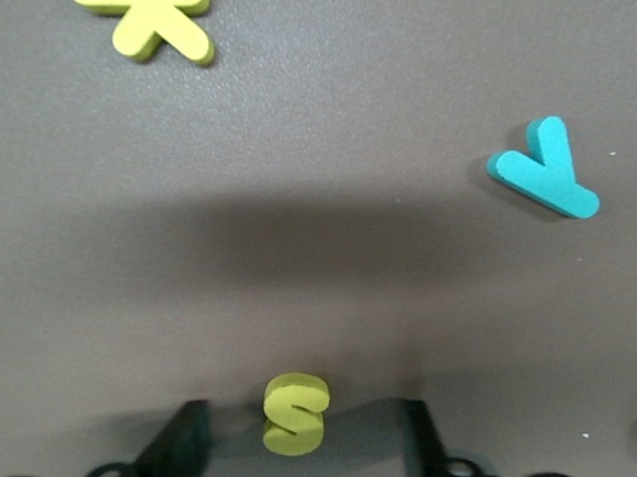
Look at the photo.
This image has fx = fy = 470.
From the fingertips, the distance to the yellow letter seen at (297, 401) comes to 2.5 cm.
